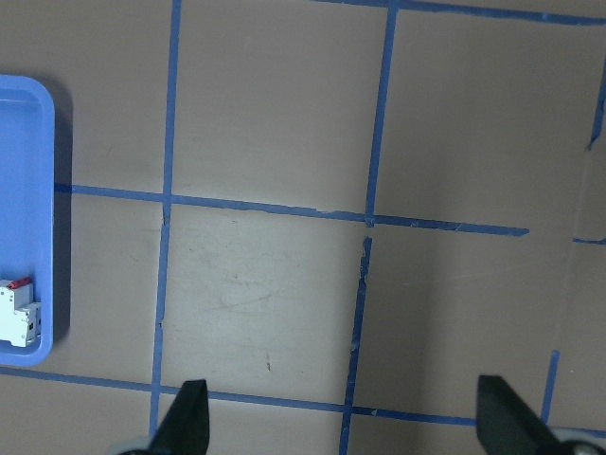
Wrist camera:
please estimate depth for point (335, 442)
In inches, please. Leave out the unit.
Answer:
21.7
Say the depth of point (22, 437). In inches, please. Leave out the unit.
Answer:
22.2
From the viewpoint of this shot, is point (490, 25) under 10 inches away?
Answer:
no
What is the depth value of point (106, 301) in inches? Leave out the unit.
Answer:
21.1
Could you estimate how far point (410, 354) is from the camera in inches? Leave out the unit.
Answer:
21.0
Compute the depth of point (160, 159) in camera coordinates. In inches, please. Leave out the unit.
Answer:
20.2
Depth reading at point (479, 230) in inches? Leave out the unit.
Answer:
20.2
